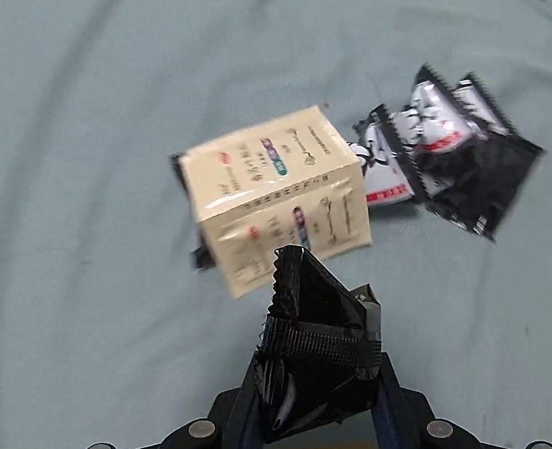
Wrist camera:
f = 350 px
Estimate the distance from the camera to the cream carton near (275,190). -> About 6.2 inches
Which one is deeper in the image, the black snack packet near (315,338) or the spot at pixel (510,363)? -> The spot at pixel (510,363)
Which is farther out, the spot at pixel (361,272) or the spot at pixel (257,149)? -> The spot at pixel (361,272)
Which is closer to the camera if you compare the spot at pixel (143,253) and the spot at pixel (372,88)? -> The spot at pixel (143,253)
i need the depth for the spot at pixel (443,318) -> About 7.0 inches
